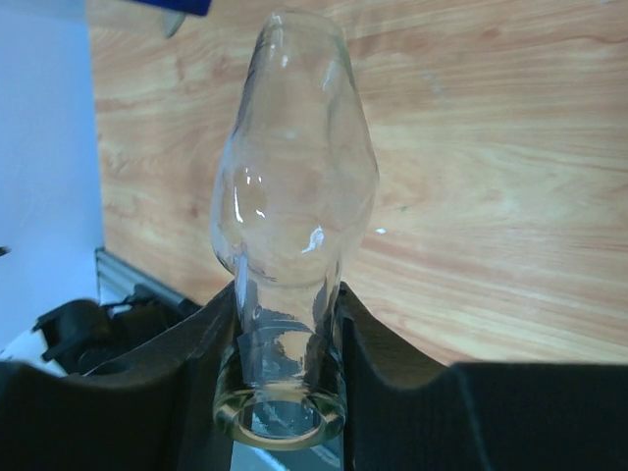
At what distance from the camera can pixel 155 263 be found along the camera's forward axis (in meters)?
0.596

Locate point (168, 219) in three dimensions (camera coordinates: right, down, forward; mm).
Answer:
(-191, -21, 549)

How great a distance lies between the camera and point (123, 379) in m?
0.060

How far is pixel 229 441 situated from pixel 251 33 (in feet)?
1.177

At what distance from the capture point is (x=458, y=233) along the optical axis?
0.853ft

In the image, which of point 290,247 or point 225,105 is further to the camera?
point 225,105

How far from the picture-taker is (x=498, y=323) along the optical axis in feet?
0.817

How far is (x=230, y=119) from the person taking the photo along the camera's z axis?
42.0 cm

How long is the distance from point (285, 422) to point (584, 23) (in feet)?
0.730

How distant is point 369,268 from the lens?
12.41 inches

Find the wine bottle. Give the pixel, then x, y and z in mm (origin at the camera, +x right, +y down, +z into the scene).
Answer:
[296, 178], at (-5, -17, 122)

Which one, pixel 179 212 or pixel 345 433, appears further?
pixel 179 212

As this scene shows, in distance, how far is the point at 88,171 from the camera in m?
0.775

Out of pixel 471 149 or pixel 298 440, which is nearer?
pixel 298 440

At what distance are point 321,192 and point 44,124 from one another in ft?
2.545

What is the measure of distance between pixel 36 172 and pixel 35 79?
0.155 metres

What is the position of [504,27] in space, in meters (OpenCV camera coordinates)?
(0.102, -0.111, 0.226)

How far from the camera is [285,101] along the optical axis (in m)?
0.125
